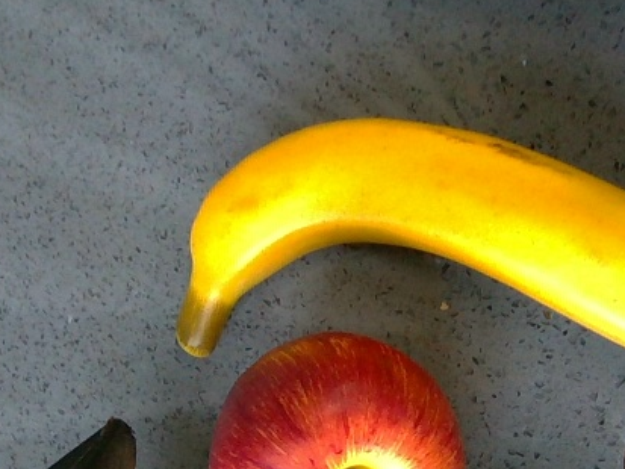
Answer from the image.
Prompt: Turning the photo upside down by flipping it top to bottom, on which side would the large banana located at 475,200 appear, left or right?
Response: right

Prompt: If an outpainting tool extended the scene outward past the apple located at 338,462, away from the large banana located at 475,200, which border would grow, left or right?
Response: left

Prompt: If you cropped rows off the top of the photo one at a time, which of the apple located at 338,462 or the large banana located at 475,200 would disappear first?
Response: the large banana

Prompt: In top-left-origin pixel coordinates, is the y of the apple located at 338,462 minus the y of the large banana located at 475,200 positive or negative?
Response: positive

